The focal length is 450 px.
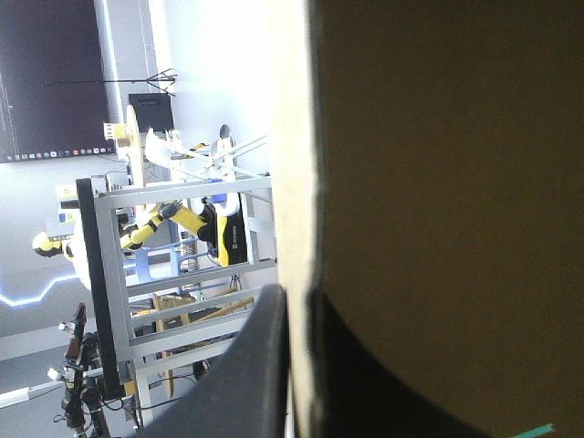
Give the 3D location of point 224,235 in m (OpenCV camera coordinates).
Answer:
(-0.419, 0.256, 2.934)

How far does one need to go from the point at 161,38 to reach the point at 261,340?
14.953 ft

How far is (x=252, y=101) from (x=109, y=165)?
90.97 inches

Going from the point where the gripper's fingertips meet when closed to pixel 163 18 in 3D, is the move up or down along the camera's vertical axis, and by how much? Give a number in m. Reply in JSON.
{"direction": "up", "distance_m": 1.673}

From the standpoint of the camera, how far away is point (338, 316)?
0.10 metres

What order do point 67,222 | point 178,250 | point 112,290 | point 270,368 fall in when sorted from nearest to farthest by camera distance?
point 270,368 → point 112,290 → point 67,222 → point 178,250

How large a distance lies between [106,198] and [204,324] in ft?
2.06

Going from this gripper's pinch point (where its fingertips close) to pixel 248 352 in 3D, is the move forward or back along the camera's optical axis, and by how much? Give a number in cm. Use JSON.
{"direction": "back", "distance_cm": 3.7}

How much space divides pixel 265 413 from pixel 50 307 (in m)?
4.94

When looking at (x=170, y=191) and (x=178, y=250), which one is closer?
(x=170, y=191)

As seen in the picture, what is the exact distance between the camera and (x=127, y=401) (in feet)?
6.18

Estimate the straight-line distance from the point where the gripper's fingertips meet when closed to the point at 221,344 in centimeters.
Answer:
182.5

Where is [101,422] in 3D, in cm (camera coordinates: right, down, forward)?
(-71.8, 86.8, 175.4)

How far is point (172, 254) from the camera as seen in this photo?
4002 millimetres

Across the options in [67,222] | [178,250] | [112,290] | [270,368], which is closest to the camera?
[270,368]

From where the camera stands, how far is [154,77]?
4.28 m

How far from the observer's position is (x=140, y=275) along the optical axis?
3905mm

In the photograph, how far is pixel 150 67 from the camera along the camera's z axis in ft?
14.11

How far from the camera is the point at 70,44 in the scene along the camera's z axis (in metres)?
4.02

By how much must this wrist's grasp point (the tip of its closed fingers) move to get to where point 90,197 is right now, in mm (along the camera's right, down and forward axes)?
(-650, -29, 1370)

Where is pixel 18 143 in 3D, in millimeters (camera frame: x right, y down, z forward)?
(-2372, -467, 4013)

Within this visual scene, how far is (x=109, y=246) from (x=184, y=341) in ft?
1.57

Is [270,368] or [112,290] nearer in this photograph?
[270,368]

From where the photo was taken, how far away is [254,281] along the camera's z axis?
296.7cm

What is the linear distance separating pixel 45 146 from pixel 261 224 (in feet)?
7.66

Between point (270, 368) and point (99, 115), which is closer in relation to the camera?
point (270, 368)

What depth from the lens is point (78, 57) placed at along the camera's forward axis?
4.06 m
